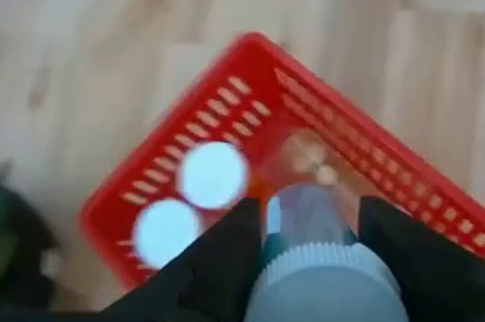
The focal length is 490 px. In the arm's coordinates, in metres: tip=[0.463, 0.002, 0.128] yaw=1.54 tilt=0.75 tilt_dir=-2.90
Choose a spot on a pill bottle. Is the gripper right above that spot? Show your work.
Pill bottle: pixel (311, 221)
Going straight down, the gripper lands at: (316, 221)
Offset right in the image ≈ 0.002 m
Offset up in the image ≈ -0.004 m
Image right, in the arm's axes = (cos(yaw), sin(yaw)) = (cos(1.54), sin(1.54)) = (0.031, 1.000)
Image up, in the arm's axes = (-sin(yaw), cos(yaw)) = (-1.000, 0.031)
Move = offset right × image right + offset up × image up = 0.002 × (0.031, 1.000) + (-0.004) × (-1.000, 0.031) = (0.004, 0.002) m
Goal = tip + move = (0.463, 0.002) + (0.004, 0.002) = (0.467, 0.004) m
Distance to move = √(0.004² + 0.002²) = 0.004 m
Lined up (within 0.02 m)? 0.004 < 0.02, so yes
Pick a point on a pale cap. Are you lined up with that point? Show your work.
Pale cap: pixel (324, 315)
Going straight down, the gripper lands at: (316, 221)
Offset right in the image ≈ 0.006 m
Offset up in the image ≈ -0.020 m
Image right, in the arm's axes = (cos(yaw), sin(yaw)) = (cos(1.54), sin(1.54)) = (0.031, 1.000)
Image up, in the arm's axes = (-sin(yaw), cos(yaw)) = (-1.000, 0.031)
Move = offset right × image right + offset up × image up = 0.006 × (0.031, 1.000) + (-0.020) × (-1.000, 0.031) = (0.020, 0.005) m
Goal = tip + move = (0.463, 0.002) + (0.020, 0.005) = (0.483, 0.007) m
Distance to move = √(0.020² + 0.005²) = 0.021 m
Lined up (within 0.02 m)? 0.021 ≥ 0.02, so no
